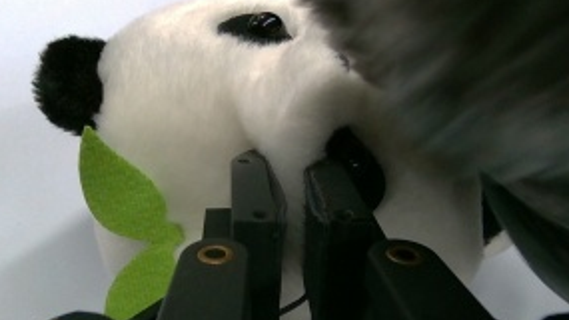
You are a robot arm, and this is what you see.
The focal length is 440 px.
Q1. Looking at the picture, what's the actual width of the black ear at <66, 83>?
A1. 0.7 inches

Q2. Before I go further, how long is the black ear at <66, 83>?
(A) 0.5 inches
(B) 2.1 inches
(C) 1.0 inches
A2. (C)

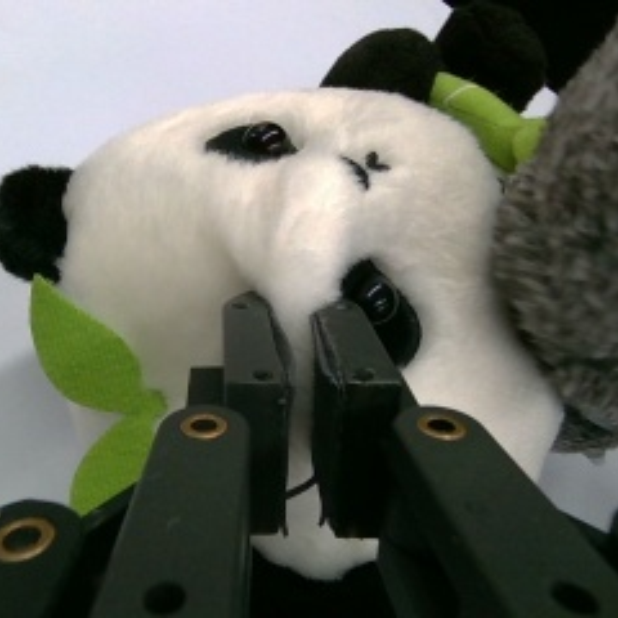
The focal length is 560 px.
Q3. Before I go further, how long is the green felt leaf at <86, 356>?
(A) 1.3 inches
(B) 0.6 inches
A3. (A)

